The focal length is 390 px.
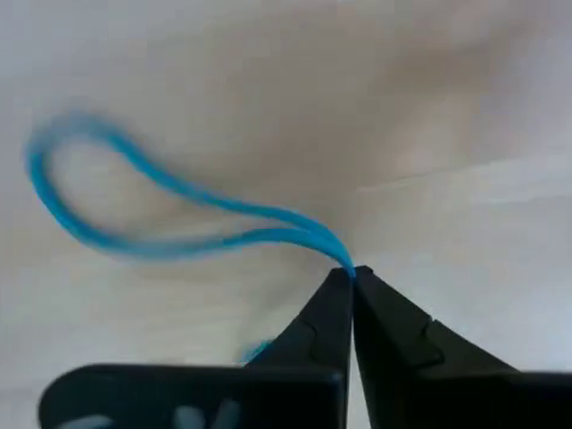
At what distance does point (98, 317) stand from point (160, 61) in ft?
0.261

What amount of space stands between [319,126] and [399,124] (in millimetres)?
21

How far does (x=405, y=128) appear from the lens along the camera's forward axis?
0.102m

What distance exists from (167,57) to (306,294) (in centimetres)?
7.7

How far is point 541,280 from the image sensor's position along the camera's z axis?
0.400 ft

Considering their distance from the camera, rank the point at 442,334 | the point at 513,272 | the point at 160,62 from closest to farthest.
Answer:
the point at 442,334 < the point at 160,62 < the point at 513,272

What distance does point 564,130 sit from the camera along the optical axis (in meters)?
0.103

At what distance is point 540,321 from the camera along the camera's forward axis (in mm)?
128

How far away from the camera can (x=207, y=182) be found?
0.106 m

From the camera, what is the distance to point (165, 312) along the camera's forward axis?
122mm

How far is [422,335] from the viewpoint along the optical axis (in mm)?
66

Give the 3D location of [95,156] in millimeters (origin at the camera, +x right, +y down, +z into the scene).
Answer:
(-49, -15, 102)

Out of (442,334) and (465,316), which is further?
(465,316)

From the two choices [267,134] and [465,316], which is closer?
[267,134]

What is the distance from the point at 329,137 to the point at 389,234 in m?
0.034

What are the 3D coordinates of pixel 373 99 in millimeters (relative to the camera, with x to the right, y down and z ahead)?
(23, -30, 99)

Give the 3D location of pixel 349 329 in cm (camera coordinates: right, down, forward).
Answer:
(1.2, 2.1, 7.1)

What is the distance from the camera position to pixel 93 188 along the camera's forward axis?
0.347 feet

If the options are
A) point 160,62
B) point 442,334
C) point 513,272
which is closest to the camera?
point 442,334

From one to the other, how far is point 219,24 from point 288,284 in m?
0.074

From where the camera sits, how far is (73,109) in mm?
98

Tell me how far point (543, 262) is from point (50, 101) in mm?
149

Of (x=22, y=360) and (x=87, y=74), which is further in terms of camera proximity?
(x=22, y=360)
